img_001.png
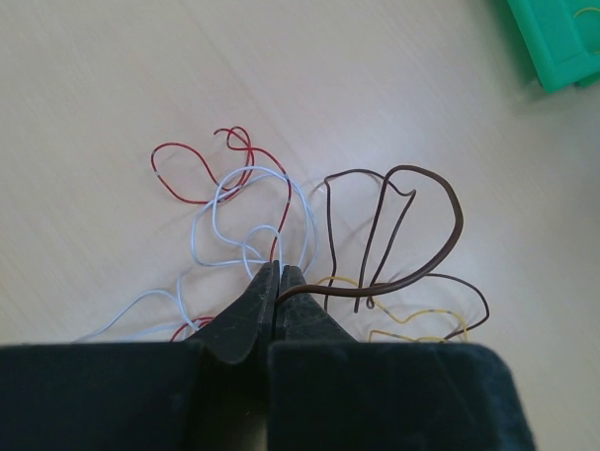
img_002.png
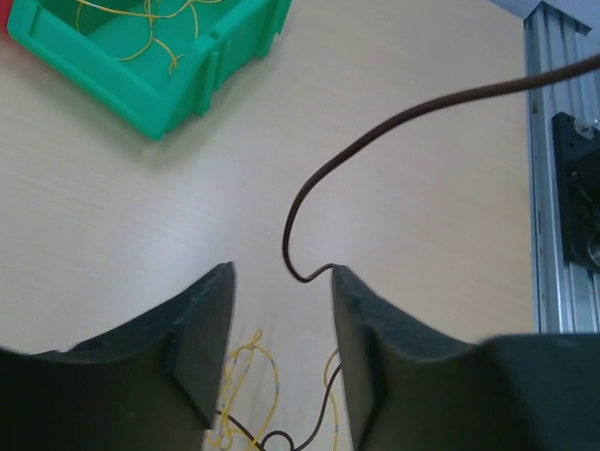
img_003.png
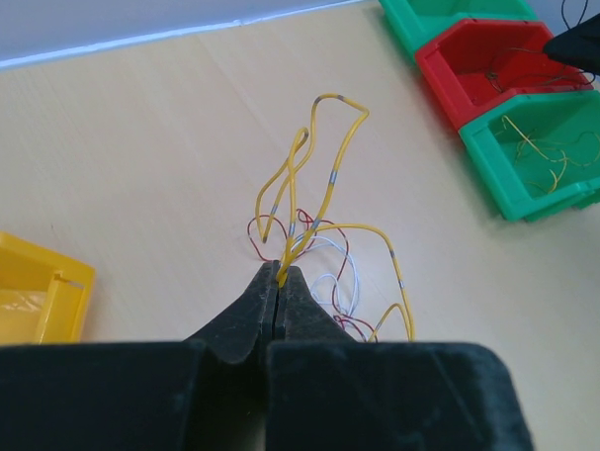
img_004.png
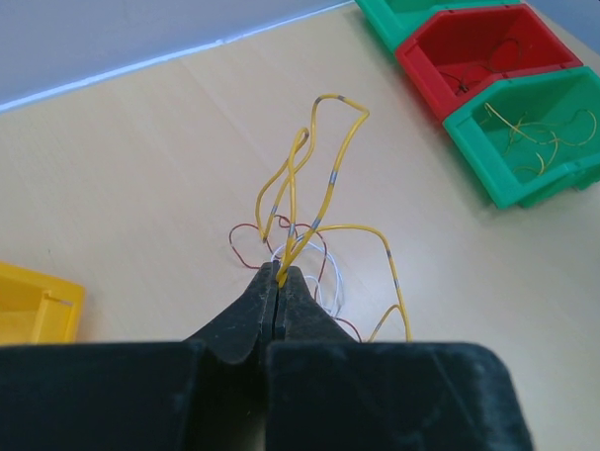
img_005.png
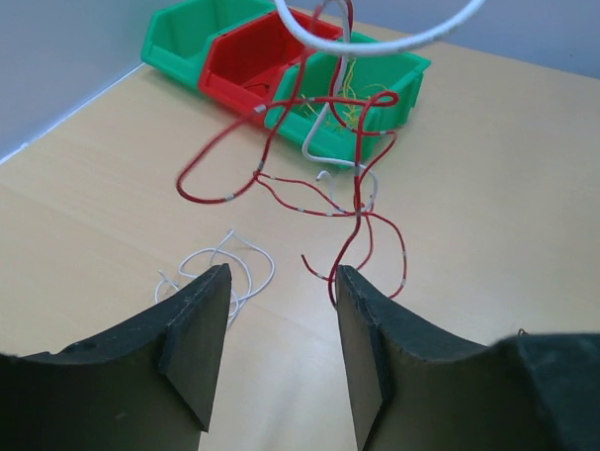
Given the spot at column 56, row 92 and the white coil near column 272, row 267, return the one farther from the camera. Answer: The spot at column 56, row 92, by depth.
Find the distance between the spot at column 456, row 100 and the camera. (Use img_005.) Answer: The depth is 56.5 centimeters.
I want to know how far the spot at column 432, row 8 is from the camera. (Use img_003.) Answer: Its depth is about 56.8 centimeters.
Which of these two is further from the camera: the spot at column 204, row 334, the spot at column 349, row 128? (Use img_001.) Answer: The spot at column 349, row 128, by depth.
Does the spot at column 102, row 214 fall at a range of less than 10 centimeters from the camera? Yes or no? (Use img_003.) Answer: no
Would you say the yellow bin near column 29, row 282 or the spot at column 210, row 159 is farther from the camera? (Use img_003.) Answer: The spot at column 210, row 159 is further.
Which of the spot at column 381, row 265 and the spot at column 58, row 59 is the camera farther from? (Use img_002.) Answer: It's the spot at column 381, row 265.
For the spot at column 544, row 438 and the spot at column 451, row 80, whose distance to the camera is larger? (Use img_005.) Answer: The spot at column 451, row 80.
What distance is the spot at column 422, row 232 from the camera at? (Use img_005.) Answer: I'd say 40.4 centimeters.
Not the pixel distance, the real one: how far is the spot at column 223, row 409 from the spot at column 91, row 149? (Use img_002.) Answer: approx 19.4 centimeters
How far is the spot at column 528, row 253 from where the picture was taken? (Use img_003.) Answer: Estimated at 42.1 centimeters.
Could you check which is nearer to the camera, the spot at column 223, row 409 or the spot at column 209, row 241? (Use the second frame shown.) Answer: The spot at column 223, row 409 is closest.
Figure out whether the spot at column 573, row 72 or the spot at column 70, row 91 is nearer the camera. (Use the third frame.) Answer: That's the spot at column 70, row 91.
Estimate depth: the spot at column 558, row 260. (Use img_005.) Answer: I'd estimate 38.7 centimeters.
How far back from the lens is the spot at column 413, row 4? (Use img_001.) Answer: Close to 28.7 centimeters.
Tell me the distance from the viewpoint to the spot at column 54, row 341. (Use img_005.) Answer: Around 31.5 centimeters.
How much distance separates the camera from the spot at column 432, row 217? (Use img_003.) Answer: About 40.6 centimeters from the camera.
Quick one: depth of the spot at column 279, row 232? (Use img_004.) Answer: Roughly 36.3 centimeters.
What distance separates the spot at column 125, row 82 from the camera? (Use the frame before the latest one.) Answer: 42.1 centimeters, roughly.
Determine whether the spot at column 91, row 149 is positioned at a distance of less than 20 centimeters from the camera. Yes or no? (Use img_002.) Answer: no
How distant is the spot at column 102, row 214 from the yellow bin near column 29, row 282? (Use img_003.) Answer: Somewhere around 7.6 centimeters.
